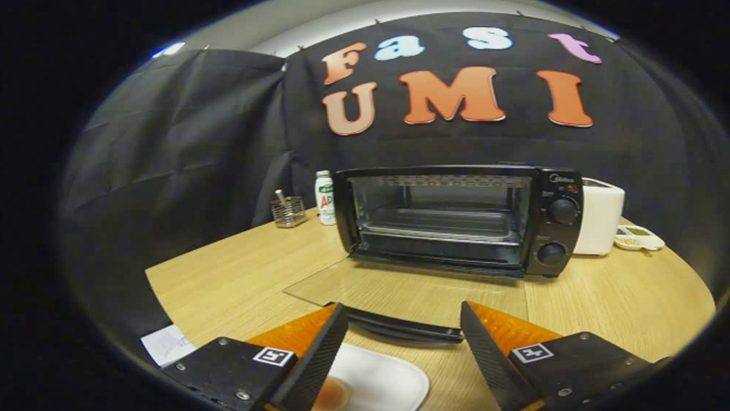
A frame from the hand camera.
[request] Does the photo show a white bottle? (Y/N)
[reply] Y
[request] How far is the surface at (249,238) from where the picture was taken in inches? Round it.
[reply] 26
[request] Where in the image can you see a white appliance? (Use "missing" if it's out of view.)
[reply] (598,217)
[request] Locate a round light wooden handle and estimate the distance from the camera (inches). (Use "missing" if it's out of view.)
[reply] missing
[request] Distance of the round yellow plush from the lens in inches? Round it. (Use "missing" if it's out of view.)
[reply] missing
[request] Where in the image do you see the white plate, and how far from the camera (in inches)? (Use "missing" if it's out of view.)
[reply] (376,393), 5 in
